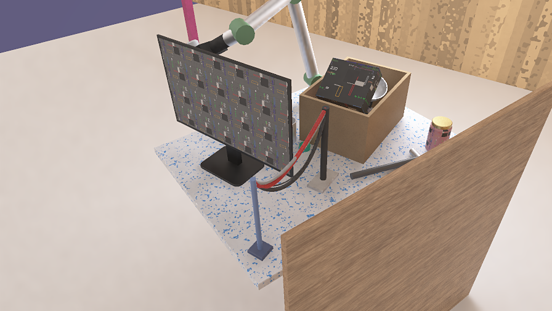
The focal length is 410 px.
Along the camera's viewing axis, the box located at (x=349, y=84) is 1.59 m out.
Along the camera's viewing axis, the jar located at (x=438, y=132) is 1.56 m out.
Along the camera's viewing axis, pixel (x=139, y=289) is 2.17 m out.
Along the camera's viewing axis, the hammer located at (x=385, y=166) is 1.54 m out.
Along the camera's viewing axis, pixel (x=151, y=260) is 2.32 m out.
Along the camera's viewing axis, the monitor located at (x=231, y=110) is 1.43 m out.
